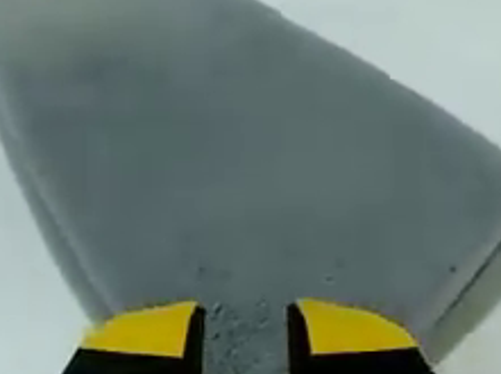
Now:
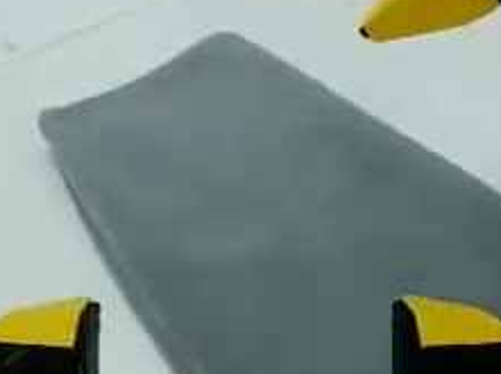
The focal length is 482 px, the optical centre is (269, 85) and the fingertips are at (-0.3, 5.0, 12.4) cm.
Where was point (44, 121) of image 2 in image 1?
out of view
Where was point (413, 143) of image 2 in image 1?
[315, 37]
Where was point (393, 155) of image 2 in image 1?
[293, 44]
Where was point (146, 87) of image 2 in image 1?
out of view
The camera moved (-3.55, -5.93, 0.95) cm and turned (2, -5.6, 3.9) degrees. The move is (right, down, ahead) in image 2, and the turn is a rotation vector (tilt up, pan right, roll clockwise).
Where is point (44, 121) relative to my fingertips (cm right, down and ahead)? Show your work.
Match in image 1: out of view, so can't triangulate
Depth by eye: about 33.1 cm
Right of the camera: about -16.8 cm
Down from the camera: about 2.7 cm
Offset = (right, down, depth) - fingertips = (-16.8, 2.7, 33.1) - (-0.3, 5.0, 12.4) = (-16.5, -2.3, 20.7) cm
Between the fingers? no
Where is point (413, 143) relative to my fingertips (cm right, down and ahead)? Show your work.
Match in image 1: (315, 37)
Lens distortion: small
Corrected for the turn = (315, 37) rotated by (-2, 5.6, -3.9) degrees = (360, 49)
Disparity in y = 49 - 143 = -94 px
Pixels from centre = 49 - 85 = -36 px
Depth = (focal length * move down - pixels from centre * move ahead) / disparity = (482 * (-5.93) - (-36) * 0.95) / (-94) = (-2858.26 - (-34.2)) / (-94) = -2824.06 / (-94) = 30.0 cm
Right of the camera: about 9.3 cm
Down from the camera: about 3.8 cm
Offset = (right, down, depth) - fingertips = (9.3, 3.8, 30.0) - (-0.3, 5.0, 12.4) = (9.6, -1.2, 17.6) cm
Between the fingers? no
